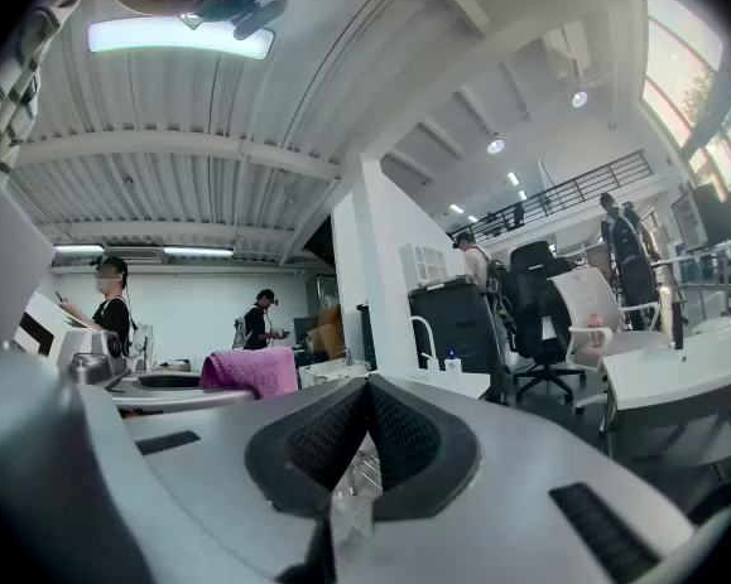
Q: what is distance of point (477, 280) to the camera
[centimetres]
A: About 125.9 cm
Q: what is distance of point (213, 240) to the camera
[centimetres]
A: About 283.9 cm
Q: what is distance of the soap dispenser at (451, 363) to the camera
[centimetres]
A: About 82.9 cm
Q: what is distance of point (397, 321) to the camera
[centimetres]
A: About 135.0 cm
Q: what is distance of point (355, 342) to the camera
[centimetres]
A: About 215.9 cm
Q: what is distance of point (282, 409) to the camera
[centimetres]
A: About 6.8 cm
